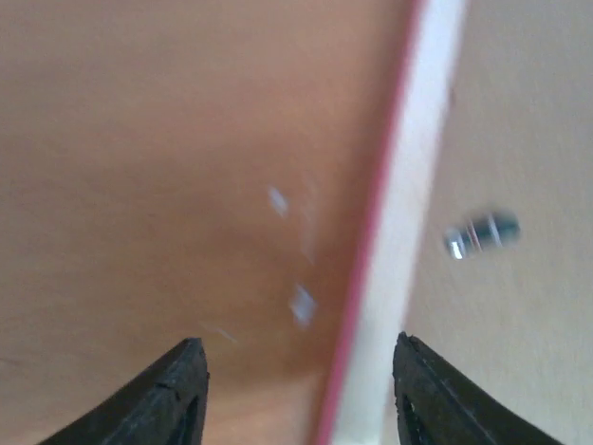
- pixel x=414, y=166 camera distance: 137 millimeters
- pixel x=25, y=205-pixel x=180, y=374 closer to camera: pixel x=180, y=374
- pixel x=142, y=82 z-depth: 140 millimeters
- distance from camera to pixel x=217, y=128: 137 millimeters
